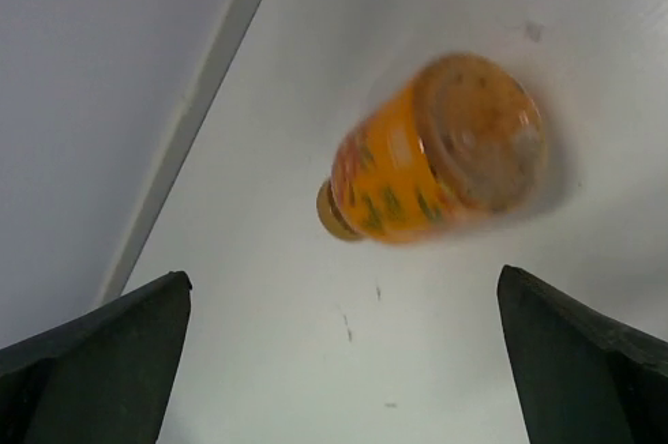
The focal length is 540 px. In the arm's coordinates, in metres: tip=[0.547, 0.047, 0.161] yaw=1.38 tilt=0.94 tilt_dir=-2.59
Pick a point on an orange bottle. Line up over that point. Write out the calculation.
Orange bottle: at (449, 154)
Spot straight below the gripper: (550, 202)
Gap right in the picture ≈ -0.007 m
Gap up in the picture ≈ 0.028 m
Picture right, in the arm's axes = (cos(yaw), sin(yaw)) = (cos(1.38), sin(1.38)) = (0.190, 0.982)
Picture up, in the arm's axes = (-sin(yaw), cos(yaw)) = (-0.982, 0.190)
Move = gap right * picture right + gap up * picture up = -0.007 * (0.190, 0.982) + 0.028 * (-0.982, 0.190) = (-0.029, -0.002) m
New position = tip + move = (0.547, 0.047) + (-0.029, -0.002) = (0.518, 0.045) m
Length of the move = sqrt((-0.029)^2 + (-0.002)^2) = 0.029 m
Lined up to begin with (within 0.02 m)? 0.029 >= 0.02, so no
